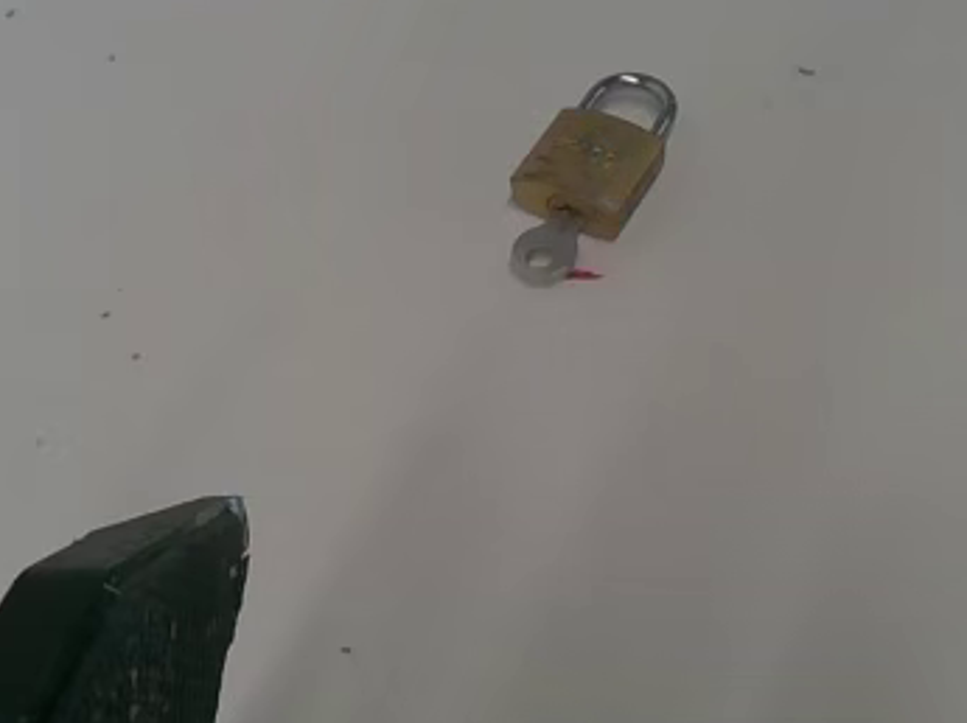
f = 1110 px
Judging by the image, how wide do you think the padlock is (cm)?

Close to 2.3 centimeters.

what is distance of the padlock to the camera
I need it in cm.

Around 21.5 centimeters.

